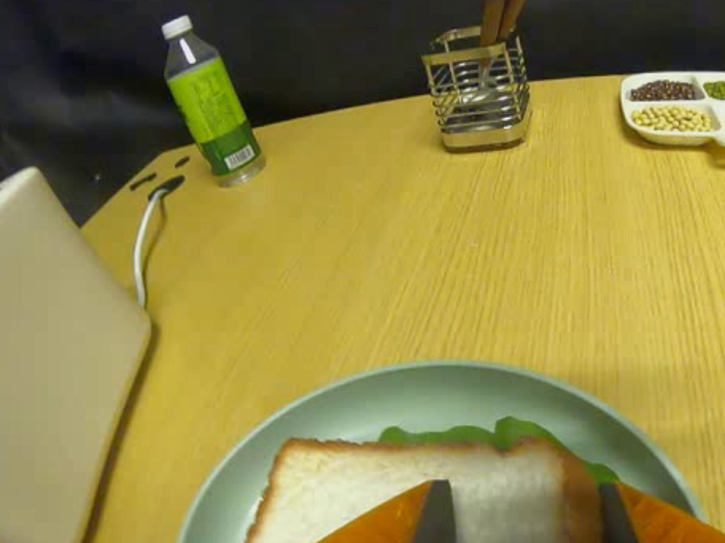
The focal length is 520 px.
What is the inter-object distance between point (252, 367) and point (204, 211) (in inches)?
10.75

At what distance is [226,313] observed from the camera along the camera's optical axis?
352 mm

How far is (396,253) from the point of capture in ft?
1.116

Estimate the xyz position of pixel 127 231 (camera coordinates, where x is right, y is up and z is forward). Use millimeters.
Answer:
(-280, 54, 567)

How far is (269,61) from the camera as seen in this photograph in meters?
0.642

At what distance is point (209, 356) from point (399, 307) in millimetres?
130

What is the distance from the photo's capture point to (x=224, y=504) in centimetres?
19.3

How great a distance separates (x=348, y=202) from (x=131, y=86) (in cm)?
55.2

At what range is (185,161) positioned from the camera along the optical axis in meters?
0.697

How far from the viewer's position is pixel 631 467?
0.151 meters

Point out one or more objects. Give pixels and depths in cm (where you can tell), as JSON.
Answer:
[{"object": "greens", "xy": [487, 434]}, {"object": "plate", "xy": [224, 515], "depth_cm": 19.1}]

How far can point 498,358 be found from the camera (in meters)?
0.239

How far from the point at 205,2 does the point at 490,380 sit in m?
0.675

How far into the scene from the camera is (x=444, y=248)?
0.326 m

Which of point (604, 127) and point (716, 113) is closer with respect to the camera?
point (716, 113)

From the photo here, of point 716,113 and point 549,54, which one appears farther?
point 549,54

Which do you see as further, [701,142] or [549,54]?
[549,54]

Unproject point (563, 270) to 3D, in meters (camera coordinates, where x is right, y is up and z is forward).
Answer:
(0.110, 0.001, 0.271)
